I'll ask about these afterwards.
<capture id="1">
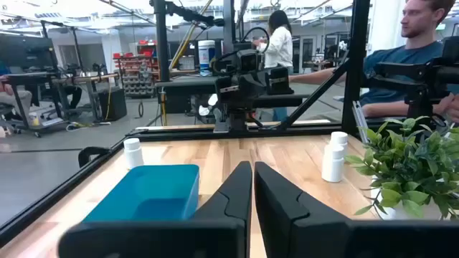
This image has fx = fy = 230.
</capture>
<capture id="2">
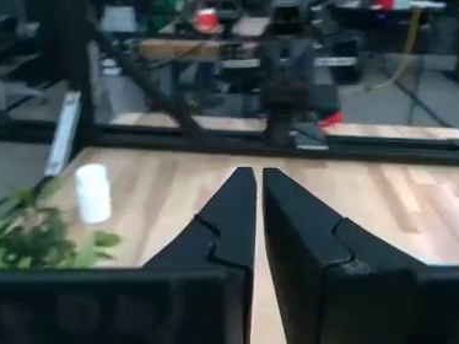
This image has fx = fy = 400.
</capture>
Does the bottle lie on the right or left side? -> Left.
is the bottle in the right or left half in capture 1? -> Right.
